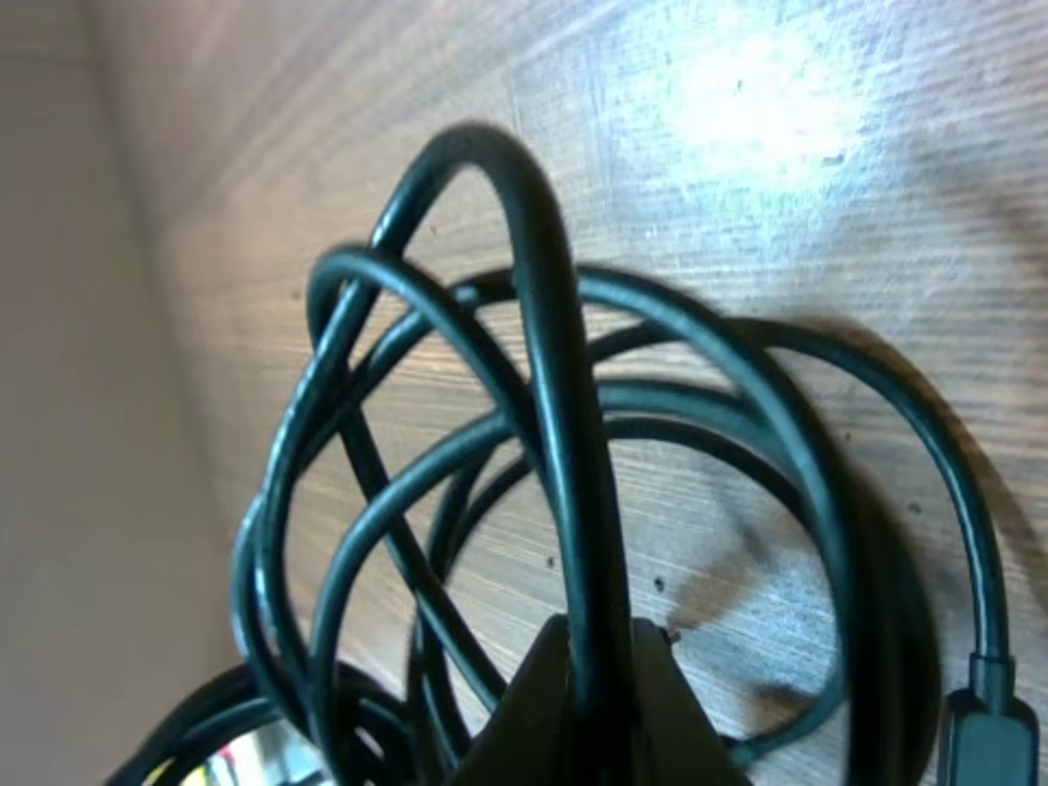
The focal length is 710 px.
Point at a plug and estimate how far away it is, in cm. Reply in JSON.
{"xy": [992, 721], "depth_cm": 13.2}
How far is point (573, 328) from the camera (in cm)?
7.6
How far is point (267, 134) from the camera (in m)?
0.362
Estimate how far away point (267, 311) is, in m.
0.435
